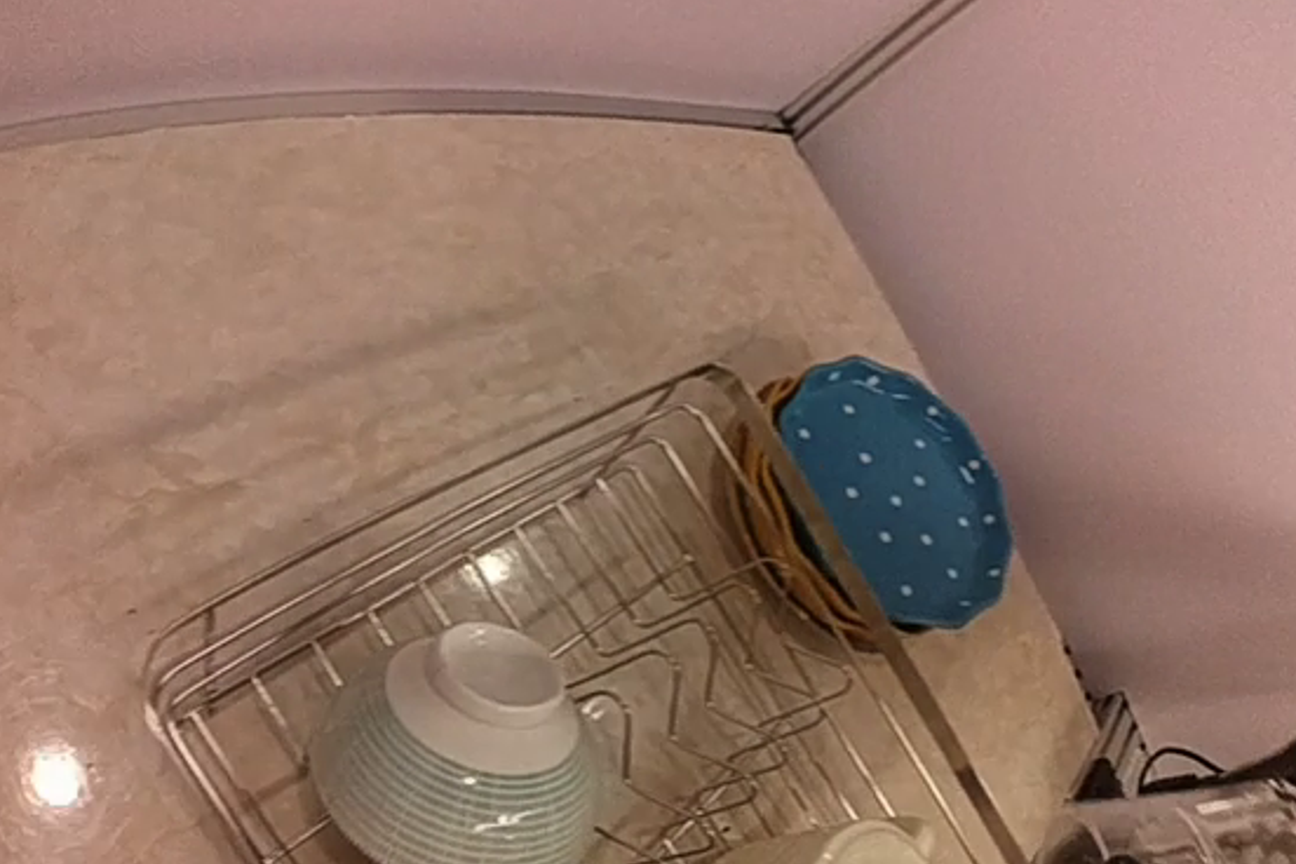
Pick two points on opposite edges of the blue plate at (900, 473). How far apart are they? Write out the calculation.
Physical size ≈ 19.1 cm
Edges: (834, 364), (980, 610)
Apparent size = sqrt((980 - 834)^2 + (610 - 364)^2) = 286 px
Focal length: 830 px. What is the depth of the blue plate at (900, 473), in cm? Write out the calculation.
Distance from the camera = focal length * physical size / apparent size = 830 * 19.1 / 286 = 55.4 cm
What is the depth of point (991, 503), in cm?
58.0
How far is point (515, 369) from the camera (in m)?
0.461
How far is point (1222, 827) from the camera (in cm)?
20.5
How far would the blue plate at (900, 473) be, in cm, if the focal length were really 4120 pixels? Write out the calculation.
Distance from the camera = focal length * physical size / apparent size = 4120 * 19.1 / 286 = 275.1 cm
